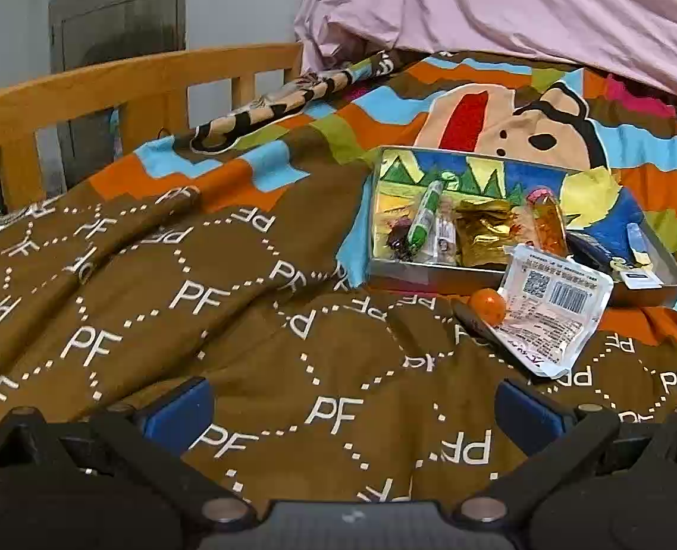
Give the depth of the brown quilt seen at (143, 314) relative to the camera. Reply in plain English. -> Approximately 25.7 centimeters.
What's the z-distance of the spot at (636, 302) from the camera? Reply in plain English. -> It's roughly 37.2 centimeters from the lens.
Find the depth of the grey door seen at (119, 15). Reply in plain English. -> 136.3 centimeters.
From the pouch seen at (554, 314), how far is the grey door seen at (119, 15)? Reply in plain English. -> They're about 180.8 centimeters apart.
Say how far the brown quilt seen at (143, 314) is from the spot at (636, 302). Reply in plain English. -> I'd say 43.8 centimeters.
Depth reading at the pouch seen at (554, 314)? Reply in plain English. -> That's 33.3 centimeters.
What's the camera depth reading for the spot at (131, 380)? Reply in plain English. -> Estimated at 22.9 centimeters.
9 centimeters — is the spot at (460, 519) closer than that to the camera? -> yes
